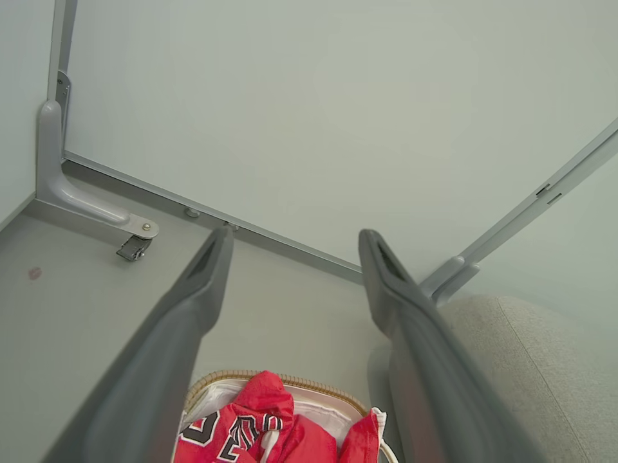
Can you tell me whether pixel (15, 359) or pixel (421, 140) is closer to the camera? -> pixel (15, 359)
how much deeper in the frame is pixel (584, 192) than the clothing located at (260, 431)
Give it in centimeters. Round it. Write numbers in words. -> thirty-six centimetres
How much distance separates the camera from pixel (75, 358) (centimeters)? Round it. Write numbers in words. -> forty-four centimetres
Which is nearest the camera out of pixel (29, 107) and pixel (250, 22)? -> pixel (29, 107)
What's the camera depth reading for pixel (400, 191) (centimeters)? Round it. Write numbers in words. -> seventy-one centimetres
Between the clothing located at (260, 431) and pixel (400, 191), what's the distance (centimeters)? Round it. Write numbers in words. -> fifty-four centimetres
